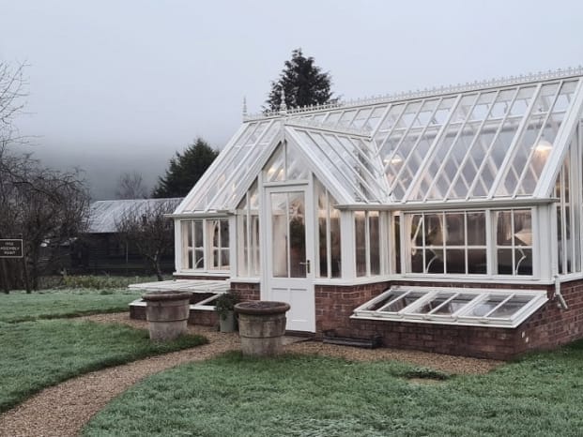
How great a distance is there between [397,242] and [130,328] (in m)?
5.51

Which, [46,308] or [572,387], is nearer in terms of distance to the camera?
[572,387]

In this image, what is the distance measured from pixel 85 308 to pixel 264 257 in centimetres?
629

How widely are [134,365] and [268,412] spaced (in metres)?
3.56

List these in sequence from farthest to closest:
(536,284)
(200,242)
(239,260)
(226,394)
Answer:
(200,242), (239,260), (536,284), (226,394)

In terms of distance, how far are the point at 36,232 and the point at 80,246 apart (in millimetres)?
13351

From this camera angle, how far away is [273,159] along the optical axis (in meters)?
12.9

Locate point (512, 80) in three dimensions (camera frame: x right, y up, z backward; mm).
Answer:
(4601, 2888, -13897)

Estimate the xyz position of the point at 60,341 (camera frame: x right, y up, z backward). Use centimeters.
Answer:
(-408, -218, -1185)

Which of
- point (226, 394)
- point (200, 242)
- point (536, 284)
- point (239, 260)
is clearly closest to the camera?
point (226, 394)

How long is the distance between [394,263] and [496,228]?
2104mm

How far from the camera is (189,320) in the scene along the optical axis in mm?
14250

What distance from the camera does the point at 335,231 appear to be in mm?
12289

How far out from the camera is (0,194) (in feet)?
88.5

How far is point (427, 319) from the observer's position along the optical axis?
11.0 metres

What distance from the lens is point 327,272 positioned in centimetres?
1225

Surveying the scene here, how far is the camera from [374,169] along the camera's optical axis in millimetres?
13748

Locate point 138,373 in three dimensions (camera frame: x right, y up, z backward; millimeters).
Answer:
(-2215, -2249, -9704)

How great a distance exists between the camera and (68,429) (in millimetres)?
7264

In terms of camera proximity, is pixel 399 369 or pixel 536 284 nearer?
pixel 399 369

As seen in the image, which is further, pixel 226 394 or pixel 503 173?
pixel 503 173

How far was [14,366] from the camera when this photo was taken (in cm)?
996

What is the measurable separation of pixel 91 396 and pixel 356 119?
9392 millimetres
